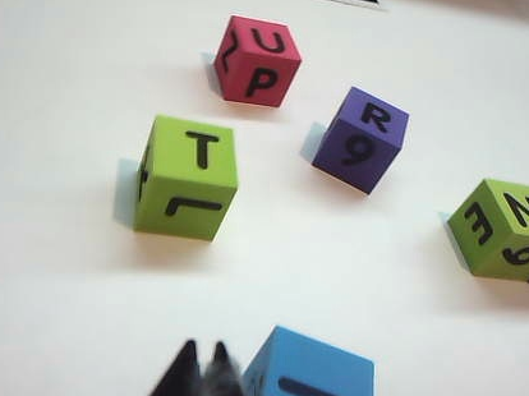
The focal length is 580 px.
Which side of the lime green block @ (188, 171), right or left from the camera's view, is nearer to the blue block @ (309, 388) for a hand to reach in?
right
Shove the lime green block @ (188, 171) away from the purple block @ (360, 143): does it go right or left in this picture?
left
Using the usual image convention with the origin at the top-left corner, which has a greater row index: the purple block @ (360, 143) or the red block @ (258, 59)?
the purple block
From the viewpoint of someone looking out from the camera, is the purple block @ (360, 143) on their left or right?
right
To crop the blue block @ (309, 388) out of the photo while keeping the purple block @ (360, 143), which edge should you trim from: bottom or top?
bottom
